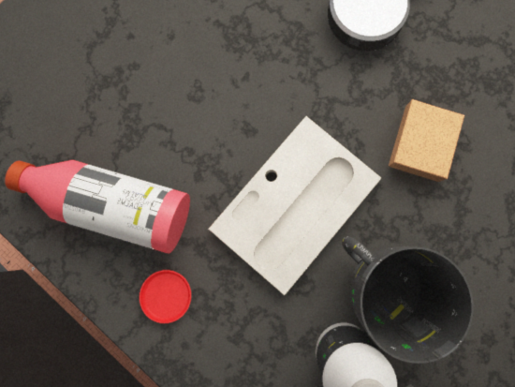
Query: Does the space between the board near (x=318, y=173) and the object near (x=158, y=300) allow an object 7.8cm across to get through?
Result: no
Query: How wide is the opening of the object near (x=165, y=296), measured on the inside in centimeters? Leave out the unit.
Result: 5.0
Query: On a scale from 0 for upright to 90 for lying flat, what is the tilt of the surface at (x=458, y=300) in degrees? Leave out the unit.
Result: 1
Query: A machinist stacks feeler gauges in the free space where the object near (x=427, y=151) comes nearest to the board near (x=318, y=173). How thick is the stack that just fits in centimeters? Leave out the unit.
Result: 1.8
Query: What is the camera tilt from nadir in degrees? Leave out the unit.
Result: 7
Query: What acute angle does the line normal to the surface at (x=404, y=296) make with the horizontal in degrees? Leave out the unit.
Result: 90
